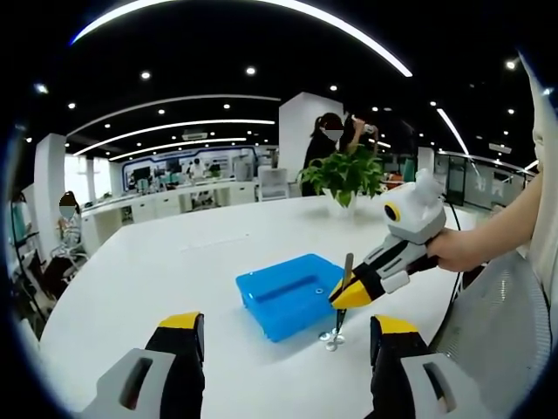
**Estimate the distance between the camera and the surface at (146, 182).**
About 3.909 m.

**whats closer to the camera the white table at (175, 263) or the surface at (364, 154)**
The white table at (175, 263) is closest.

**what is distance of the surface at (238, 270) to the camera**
Somewhere near 0.415 m.

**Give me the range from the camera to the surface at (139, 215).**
Close to 1.994 m.

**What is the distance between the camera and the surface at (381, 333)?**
Roughly 0.079 m.

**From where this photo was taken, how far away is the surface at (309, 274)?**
Maybe 0.370 m.

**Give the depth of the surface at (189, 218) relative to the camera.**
Close to 0.870 m.

